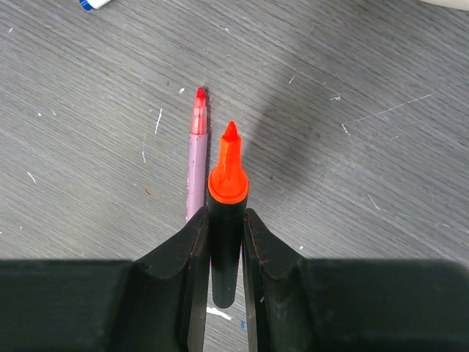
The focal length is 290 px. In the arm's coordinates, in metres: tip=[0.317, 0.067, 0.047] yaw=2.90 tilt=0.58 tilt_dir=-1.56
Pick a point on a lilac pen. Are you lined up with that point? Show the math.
Lilac pen: at (199, 137)
Where the gripper would land: (226, 213)
Error right in the image: about -0.020 m
Error up in the image: about 0.035 m
Image right, in the arm's axes = (cos(yaw), sin(yaw)) = (cos(2.90), sin(2.90)) = (-0.971, 0.239)
Image up, in the arm's axes = (-sin(yaw), cos(yaw)) = (-0.239, -0.971)
Move = error right * image right + error up * image up = -0.020 * (-0.971, 0.239) + 0.035 * (-0.239, -0.971) = (0.011, -0.039) m
New position = tip + move = (0.317, 0.067) + (0.011, -0.039) = (0.328, 0.028) m
Distance to move = sqrt(0.011^2 + (-0.039)^2) = 0.041 m
Lined up (within 0.02 m)? 0.041 >= 0.02, so no
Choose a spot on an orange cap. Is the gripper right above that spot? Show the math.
Orange cap: at (229, 182)
Where the gripper would land: (226, 213)
Error right in the image: about 0.006 m
Error up in the image: about 0.028 m
Image right, in the arm's axes = (cos(yaw), sin(yaw)) = (cos(2.90), sin(2.90)) = (-0.971, 0.239)
Image up, in the arm's axes = (-sin(yaw), cos(yaw)) = (-0.239, -0.971)
Move = error right * image right + error up * image up = 0.006 * (-0.971, 0.239) + 0.028 * (-0.239, -0.971) = (-0.013, -0.026) m
New position = tip + move = (0.317, 0.067) + (-0.013, -0.026) = (0.304, 0.041) m
Distance to move = sqrt((-0.013)^2 + (-0.026)^2) = 0.029 m
Lined up (within 0.02 m)? 0.029 >= 0.02, so no
